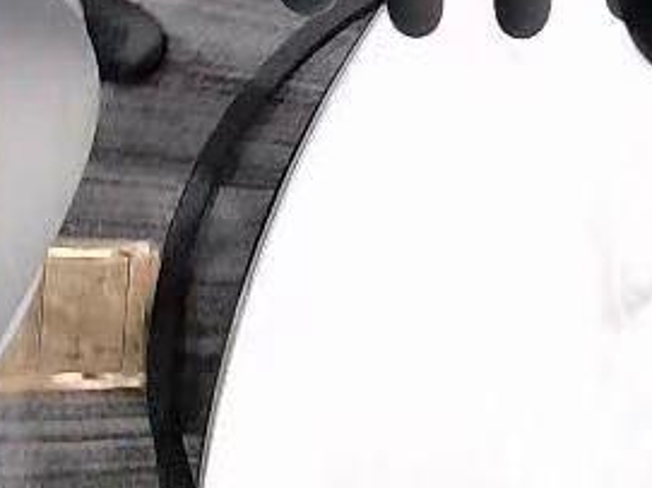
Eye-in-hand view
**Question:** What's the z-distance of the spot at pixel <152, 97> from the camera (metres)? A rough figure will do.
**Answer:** 0.63 m

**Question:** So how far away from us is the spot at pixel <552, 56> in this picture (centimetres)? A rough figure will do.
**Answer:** 27 cm

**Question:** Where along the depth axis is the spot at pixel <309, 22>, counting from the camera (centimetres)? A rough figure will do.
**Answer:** 64 cm

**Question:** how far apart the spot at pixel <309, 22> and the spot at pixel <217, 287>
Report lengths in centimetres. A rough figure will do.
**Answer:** 24 cm

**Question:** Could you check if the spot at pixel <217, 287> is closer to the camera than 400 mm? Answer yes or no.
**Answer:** No

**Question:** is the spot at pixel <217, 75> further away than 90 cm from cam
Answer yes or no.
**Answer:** No

